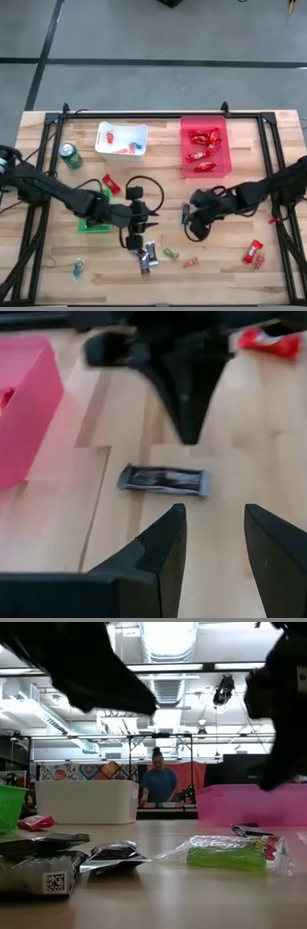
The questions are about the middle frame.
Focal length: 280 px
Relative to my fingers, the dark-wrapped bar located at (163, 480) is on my left.
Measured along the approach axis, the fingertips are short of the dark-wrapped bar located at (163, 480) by 15 cm.
